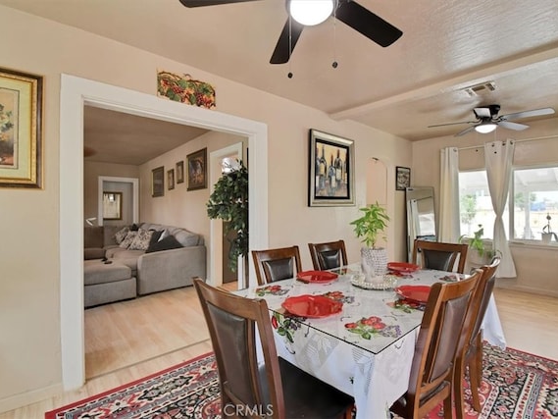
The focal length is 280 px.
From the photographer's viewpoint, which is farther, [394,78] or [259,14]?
[394,78]

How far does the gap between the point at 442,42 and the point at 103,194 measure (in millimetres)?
7825

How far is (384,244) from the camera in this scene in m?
5.02

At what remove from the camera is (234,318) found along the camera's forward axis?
1009mm

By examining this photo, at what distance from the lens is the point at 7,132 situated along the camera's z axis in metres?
1.72

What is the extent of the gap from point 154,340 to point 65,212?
58.3 inches

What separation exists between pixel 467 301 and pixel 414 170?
454 centimetres

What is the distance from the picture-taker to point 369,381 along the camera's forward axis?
38.8 inches

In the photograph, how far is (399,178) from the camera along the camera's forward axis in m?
5.02

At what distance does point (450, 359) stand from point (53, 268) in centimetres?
236

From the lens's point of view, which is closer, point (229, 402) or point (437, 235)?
point (229, 402)

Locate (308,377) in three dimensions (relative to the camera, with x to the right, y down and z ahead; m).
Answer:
(0.14, 0.77, 1.30)

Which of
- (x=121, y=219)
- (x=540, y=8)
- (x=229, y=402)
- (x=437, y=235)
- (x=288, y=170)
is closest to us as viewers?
(x=229, y=402)

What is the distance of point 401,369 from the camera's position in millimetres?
1114

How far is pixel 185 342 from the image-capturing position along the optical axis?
264 cm

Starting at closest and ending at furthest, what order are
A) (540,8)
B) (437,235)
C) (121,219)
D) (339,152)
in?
1. (540,8)
2. (339,152)
3. (437,235)
4. (121,219)

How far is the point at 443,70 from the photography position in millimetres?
2464

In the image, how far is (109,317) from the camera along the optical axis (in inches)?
129

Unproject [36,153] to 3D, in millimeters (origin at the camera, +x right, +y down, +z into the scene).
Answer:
(-1521, -352, 1792)

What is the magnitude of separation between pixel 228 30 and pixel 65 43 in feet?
3.54

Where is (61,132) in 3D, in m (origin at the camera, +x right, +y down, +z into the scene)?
(-1.42, -0.50, 1.86)

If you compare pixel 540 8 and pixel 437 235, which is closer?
pixel 540 8

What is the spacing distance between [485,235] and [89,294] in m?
5.79
